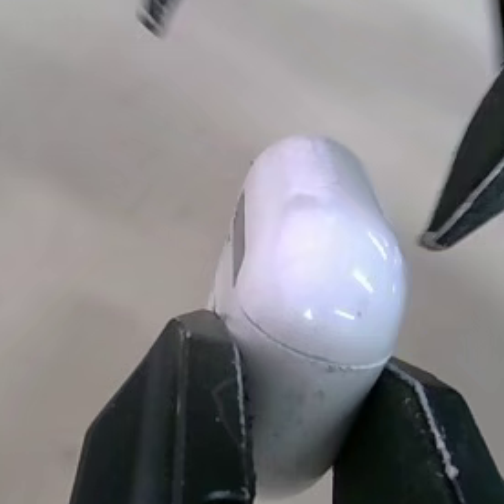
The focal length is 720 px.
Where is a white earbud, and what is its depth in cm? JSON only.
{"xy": [309, 278], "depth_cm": 7.4}
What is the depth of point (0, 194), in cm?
17.4
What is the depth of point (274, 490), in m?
0.09
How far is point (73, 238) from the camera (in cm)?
17.1
